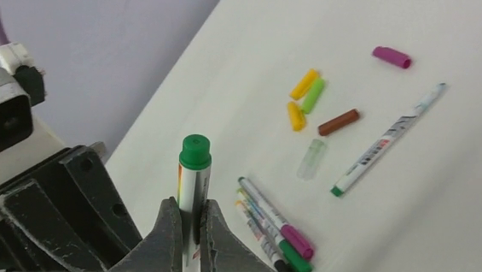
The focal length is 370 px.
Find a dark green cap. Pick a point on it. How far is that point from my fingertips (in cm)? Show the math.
Where the fingertips would meet: at (193, 207), depth ≈ 15.0 cm
Dark green cap: at (195, 159), depth ≈ 11.6 cm
Ahead = object depth - fingertip depth = 11.6 - 15.0 = -3.4 cm
Right of the fingertips ≈ 0.1 cm
Down from the fingertips ≈ -1.9 cm
Distance = √(ahead² + right² + down²) = √((-3.4)² + 0.1² + (-1.9)²) = 3.9 cm
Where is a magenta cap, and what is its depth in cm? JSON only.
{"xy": [389, 55], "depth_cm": 35.9}
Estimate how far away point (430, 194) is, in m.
0.280
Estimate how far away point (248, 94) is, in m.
0.524
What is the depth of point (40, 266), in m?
0.216
